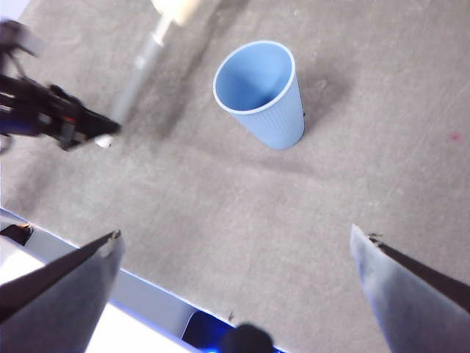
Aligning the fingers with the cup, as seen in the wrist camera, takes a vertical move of 2.9 centimetres up.
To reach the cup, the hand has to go right.
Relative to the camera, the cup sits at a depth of 37.8 centimetres.
